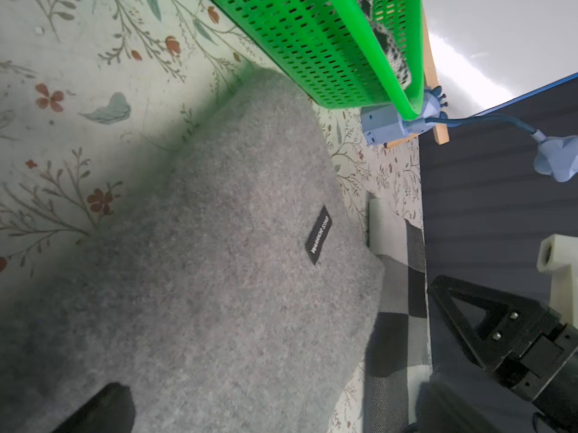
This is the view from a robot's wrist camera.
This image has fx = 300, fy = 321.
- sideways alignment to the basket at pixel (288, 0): 11 mm right
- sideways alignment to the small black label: 33 mm right
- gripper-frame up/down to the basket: 123 mm up
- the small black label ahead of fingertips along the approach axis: 138 mm
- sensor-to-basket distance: 200 mm
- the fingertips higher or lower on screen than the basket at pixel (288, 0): lower
